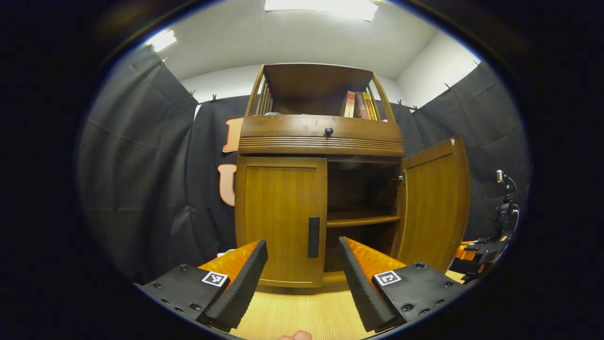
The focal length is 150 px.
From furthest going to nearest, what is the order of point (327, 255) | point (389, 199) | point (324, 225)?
point (327, 255), point (389, 199), point (324, 225)

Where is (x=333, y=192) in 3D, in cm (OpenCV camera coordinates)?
(17.3, 11.8, 77.1)

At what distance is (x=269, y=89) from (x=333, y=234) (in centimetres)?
105.2

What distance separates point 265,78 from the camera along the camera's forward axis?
68.8 centimetres

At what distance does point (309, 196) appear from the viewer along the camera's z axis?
0.443 metres

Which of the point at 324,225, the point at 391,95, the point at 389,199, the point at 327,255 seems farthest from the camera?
the point at 391,95

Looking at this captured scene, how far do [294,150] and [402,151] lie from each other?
1.247ft

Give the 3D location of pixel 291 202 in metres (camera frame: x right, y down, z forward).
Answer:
(-0.028, 0.101, 0.440)

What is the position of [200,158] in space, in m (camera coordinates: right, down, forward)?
(-0.775, -0.120, 0.977)

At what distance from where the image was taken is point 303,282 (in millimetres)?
394

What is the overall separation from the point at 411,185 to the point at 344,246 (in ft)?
1.331

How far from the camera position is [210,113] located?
107.9cm

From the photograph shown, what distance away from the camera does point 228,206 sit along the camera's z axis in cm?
97.2

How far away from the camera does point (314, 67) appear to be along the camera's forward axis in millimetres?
625

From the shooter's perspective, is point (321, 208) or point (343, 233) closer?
point (321, 208)

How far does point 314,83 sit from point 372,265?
3.117 ft

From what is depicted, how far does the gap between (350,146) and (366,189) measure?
1.360 feet

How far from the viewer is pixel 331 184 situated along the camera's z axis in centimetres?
77.4

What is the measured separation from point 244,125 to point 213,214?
880 millimetres

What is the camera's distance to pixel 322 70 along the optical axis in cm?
63.9

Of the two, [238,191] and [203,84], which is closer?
[238,191]

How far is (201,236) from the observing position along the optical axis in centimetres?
86.3

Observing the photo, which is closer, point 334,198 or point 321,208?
point 321,208
